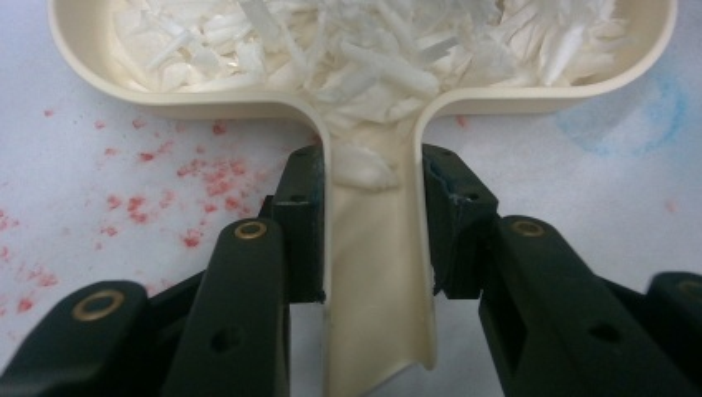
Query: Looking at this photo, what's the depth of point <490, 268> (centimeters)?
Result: 7.1 cm.
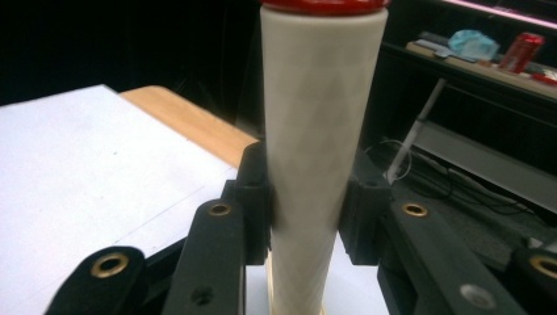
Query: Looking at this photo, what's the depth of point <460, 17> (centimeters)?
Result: 130.5 cm.
